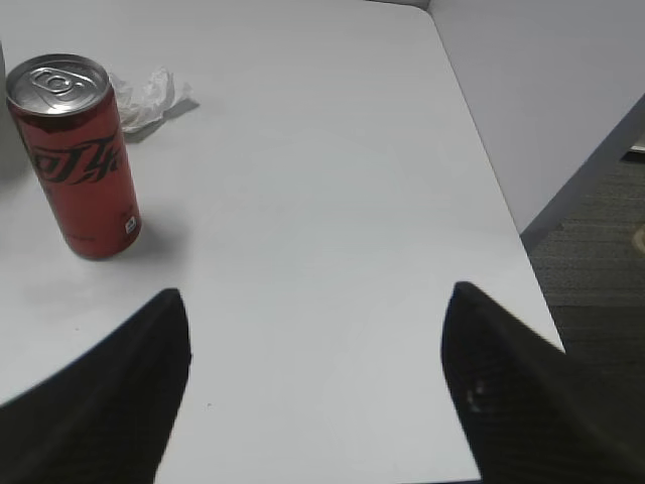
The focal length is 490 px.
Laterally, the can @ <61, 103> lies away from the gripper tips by 13.7 centimeters to the left.
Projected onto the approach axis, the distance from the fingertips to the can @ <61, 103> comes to 17.9 centimeters.
